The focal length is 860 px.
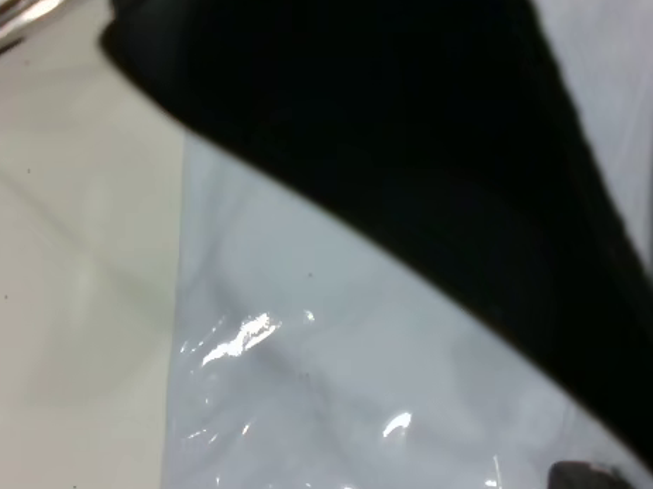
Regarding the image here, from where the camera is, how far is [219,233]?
298mm

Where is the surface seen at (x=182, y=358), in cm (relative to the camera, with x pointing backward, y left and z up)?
(-28.7, 4.9, -3.9)

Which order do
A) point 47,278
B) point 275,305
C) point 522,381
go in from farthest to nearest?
point 47,278
point 275,305
point 522,381

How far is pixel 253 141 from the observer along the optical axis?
0.30 metres

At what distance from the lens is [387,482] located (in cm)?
23.6

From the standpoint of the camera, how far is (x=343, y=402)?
25.0 centimetres

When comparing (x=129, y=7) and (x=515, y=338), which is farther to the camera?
(x=129, y=7)

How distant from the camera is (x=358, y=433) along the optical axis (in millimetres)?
245

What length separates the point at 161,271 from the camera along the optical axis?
0.999ft

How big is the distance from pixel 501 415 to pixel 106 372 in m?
0.14

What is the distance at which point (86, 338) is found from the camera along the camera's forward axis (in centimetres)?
31.0

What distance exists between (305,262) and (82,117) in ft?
0.44

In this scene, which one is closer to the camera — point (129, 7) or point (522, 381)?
point (522, 381)

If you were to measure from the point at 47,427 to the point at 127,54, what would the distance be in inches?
6.00

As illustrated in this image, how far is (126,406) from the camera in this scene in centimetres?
29.1

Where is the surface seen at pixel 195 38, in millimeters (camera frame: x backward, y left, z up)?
(-334, 51, 79)

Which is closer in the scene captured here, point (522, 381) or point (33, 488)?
point (522, 381)

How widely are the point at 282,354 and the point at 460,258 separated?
63mm

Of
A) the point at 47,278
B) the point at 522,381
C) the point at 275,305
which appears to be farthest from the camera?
the point at 47,278

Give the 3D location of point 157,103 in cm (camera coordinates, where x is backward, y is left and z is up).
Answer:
(-33.4, 6.6, 5.5)

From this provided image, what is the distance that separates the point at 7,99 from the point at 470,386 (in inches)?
10.00

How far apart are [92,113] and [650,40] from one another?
0.696ft

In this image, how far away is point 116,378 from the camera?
0.976ft
